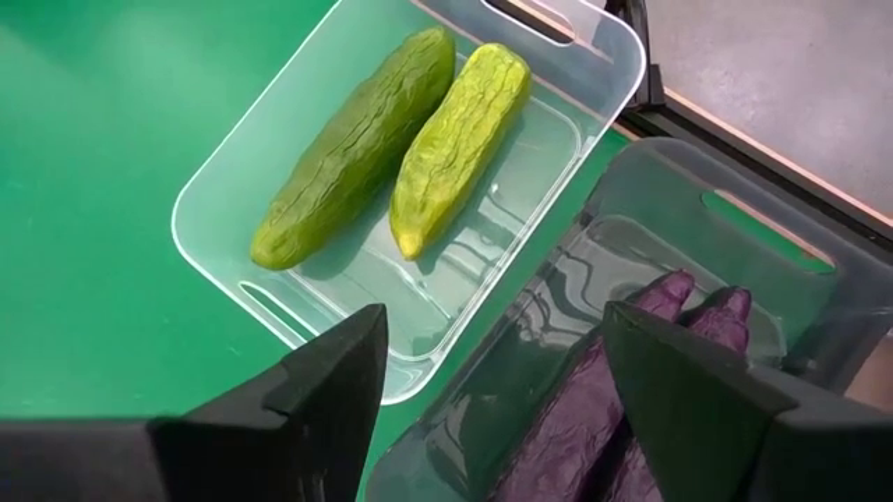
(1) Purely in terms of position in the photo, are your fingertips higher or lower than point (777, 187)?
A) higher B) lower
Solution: B
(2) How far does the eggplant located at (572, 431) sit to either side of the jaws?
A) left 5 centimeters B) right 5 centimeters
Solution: B
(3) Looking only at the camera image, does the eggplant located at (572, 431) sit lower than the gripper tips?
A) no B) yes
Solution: B
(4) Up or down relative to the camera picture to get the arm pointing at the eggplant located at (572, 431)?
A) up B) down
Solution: B
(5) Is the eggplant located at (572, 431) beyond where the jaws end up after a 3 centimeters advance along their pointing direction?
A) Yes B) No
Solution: A
